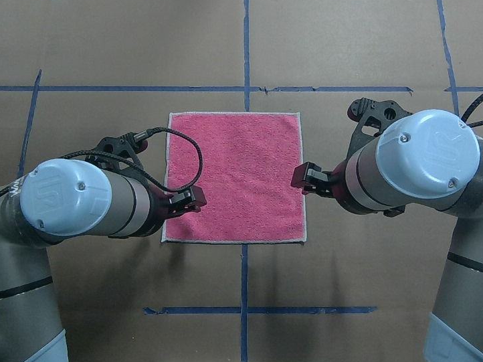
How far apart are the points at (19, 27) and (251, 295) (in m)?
0.693
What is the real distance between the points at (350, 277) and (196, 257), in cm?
26.0
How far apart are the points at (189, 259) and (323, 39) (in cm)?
49.8
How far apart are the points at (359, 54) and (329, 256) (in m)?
0.401
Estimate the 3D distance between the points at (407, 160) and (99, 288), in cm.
57.8
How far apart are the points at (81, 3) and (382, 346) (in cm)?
86.0
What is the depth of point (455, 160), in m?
0.394
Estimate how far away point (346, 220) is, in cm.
81.1
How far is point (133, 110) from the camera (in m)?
0.885
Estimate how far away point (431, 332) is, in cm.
44.4
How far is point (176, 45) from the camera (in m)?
0.932
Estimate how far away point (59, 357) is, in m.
0.505
